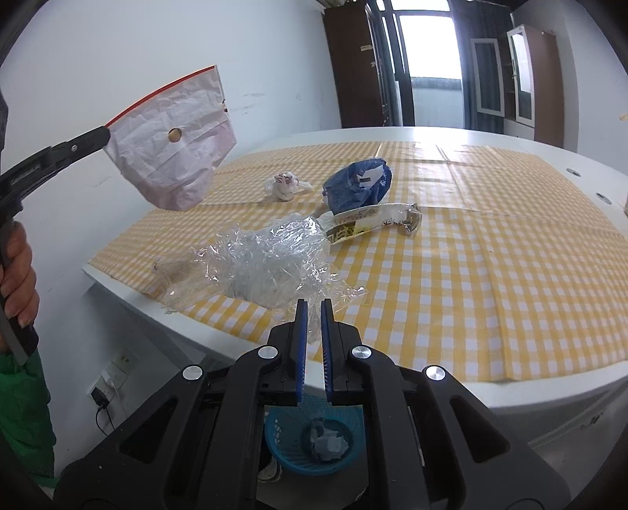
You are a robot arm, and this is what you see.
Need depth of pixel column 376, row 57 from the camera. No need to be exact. 71 in.
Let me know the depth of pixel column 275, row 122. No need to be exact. 50 in.
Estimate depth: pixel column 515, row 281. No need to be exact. 7 in.
